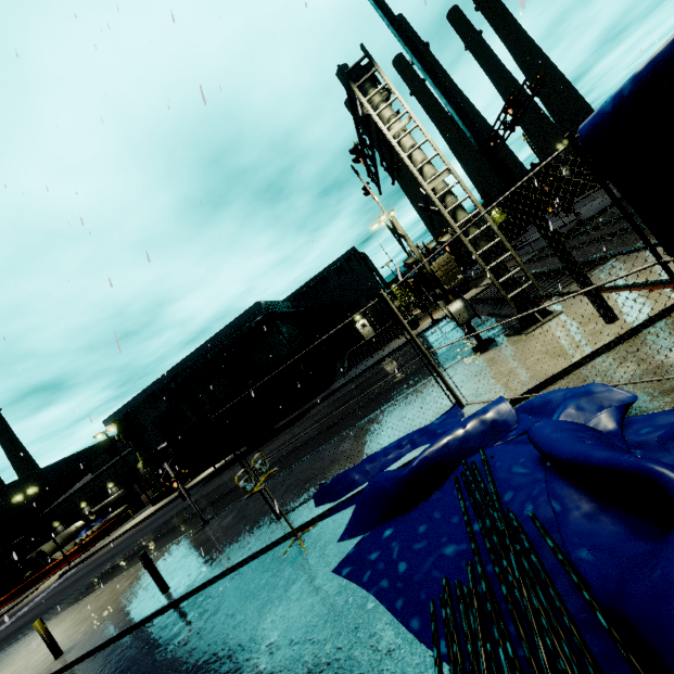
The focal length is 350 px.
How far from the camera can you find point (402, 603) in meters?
3.87

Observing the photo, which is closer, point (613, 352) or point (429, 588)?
point (429, 588)

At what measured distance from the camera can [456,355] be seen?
13617mm

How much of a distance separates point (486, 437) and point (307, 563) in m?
3.78

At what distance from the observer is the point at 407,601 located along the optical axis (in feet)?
12.6

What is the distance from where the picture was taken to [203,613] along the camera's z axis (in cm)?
695

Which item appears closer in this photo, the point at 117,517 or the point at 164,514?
the point at 164,514

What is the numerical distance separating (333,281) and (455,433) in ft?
191

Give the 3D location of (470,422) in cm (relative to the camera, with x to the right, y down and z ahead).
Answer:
(225, 144, 585)

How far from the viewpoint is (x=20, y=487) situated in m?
56.2

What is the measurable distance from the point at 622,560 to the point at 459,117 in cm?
728

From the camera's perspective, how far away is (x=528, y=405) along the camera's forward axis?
5.76 m

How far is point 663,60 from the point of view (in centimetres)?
237

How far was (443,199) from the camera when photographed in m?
9.66

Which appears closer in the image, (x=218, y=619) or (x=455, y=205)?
(x=218, y=619)

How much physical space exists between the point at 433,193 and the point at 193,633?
446 inches

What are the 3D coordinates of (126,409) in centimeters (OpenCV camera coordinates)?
(-2206, 762, 3654)

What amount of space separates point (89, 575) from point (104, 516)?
34.1 m

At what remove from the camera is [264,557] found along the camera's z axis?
7544 mm

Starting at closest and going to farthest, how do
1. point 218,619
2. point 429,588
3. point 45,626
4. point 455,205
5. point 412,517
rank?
point 429,588 < point 412,517 < point 218,619 < point 455,205 < point 45,626

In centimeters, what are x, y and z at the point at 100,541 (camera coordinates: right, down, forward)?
(-2866, 2472, 4243)

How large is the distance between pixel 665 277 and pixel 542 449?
580 centimetres

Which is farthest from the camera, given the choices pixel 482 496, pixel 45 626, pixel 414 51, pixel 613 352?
pixel 45 626
